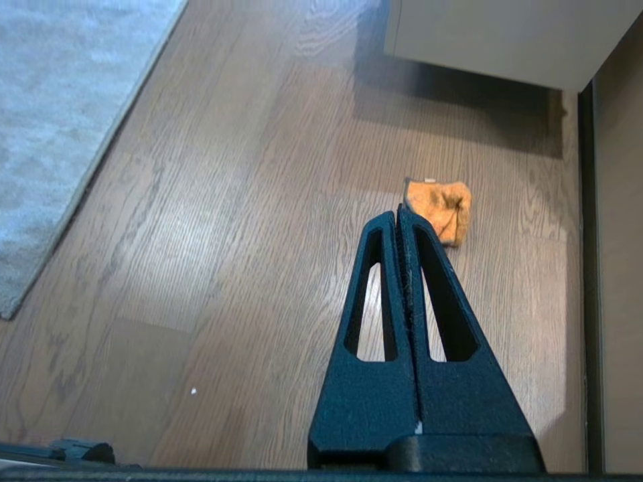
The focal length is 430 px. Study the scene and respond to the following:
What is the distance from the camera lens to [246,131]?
87.0 cm

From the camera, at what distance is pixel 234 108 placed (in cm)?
89.4

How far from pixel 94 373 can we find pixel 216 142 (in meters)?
0.458

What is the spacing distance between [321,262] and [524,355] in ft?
1.221

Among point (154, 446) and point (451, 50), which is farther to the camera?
point (451, 50)

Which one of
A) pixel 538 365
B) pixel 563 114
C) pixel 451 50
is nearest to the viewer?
pixel 538 365

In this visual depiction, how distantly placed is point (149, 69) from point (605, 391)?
1.032 meters

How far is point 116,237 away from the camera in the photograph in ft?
2.563

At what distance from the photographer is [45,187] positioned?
811 millimetres

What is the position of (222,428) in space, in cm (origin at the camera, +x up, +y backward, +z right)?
(-27.9, -65.1, -14.8)

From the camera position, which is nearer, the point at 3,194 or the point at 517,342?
the point at 517,342

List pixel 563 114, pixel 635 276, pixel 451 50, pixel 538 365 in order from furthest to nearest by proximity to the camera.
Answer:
pixel 563 114, pixel 451 50, pixel 538 365, pixel 635 276

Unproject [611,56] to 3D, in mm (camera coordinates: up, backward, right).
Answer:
(361, -777, 565)

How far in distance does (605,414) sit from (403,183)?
1.655 feet

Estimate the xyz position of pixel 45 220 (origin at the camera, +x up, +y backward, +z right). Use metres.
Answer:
(0.036, -0.780, -0.476)

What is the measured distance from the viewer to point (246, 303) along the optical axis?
2.388 feet

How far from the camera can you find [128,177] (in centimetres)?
83.0

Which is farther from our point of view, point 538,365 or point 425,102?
point 425,102

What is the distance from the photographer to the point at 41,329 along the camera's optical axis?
718mm

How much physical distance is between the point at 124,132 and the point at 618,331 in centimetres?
94.0

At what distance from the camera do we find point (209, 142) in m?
0.860

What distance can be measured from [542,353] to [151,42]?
3.277 feet

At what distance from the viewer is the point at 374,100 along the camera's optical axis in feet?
2.966
